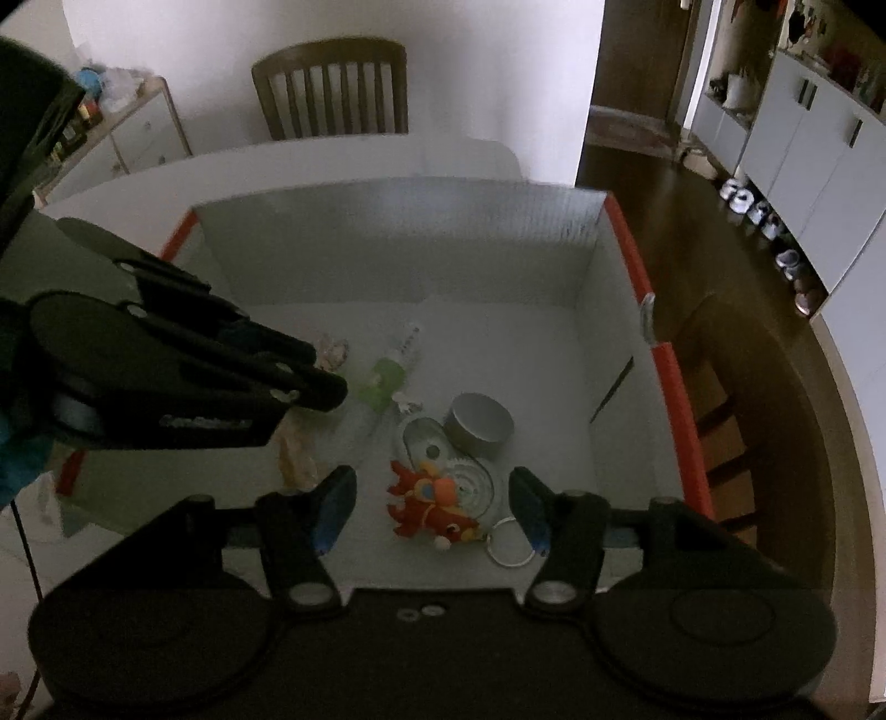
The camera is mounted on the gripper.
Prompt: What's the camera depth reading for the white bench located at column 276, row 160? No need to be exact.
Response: approximately 421 millimeters

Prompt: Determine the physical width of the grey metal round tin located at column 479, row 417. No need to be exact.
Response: approximately 36 millimeters

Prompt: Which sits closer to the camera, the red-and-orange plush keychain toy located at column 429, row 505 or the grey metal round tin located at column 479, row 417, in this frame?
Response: the red-and-orange plush keychain toy

